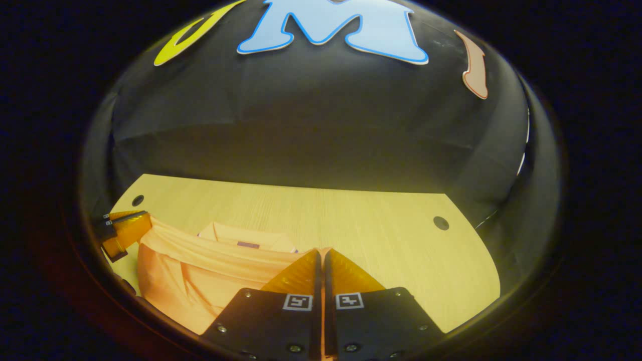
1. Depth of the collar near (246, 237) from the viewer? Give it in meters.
0.229
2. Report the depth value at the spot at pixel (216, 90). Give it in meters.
0.201
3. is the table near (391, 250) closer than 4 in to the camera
no
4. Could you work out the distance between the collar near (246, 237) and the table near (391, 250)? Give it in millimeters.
251
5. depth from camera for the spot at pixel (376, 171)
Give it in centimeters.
34.4
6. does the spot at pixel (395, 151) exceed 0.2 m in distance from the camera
yes
